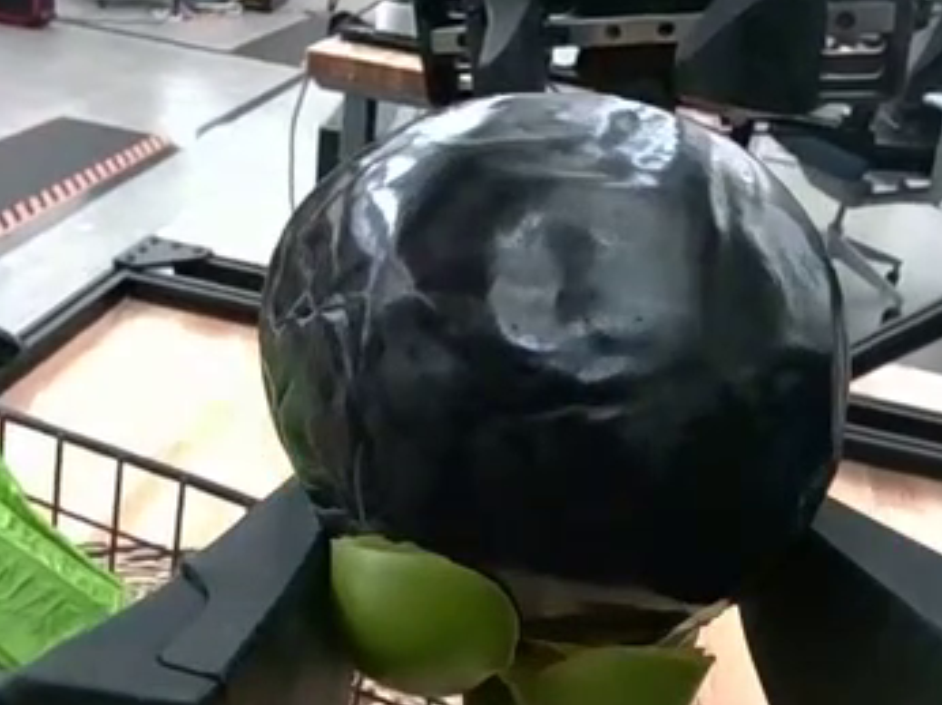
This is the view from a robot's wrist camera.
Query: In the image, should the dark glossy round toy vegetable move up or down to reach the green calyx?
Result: Down
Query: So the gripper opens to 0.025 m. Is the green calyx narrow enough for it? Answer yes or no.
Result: Yes
